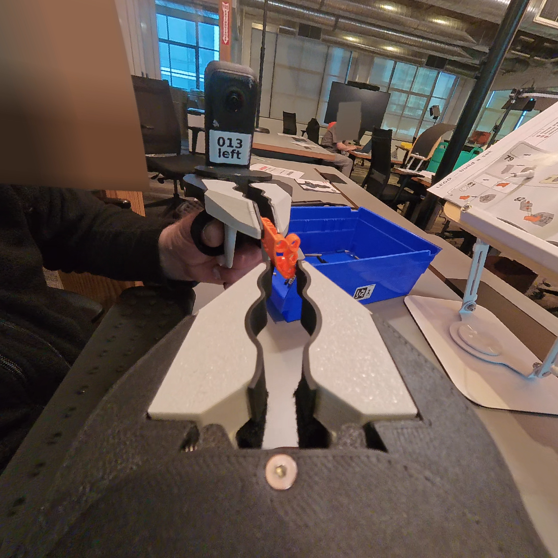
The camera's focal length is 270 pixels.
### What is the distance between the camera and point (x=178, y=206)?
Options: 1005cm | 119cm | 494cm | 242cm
242cm

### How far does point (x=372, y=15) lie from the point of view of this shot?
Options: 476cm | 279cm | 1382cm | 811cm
476cm

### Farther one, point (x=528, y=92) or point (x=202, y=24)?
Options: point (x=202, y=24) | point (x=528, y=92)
point (x=202, y=24)

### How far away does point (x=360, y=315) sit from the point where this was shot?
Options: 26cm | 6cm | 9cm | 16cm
9cm

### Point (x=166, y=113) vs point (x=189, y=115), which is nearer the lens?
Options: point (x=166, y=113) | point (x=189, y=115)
point (x=166, y=113)

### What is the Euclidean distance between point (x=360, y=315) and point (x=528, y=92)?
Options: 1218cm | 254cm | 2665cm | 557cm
254cm

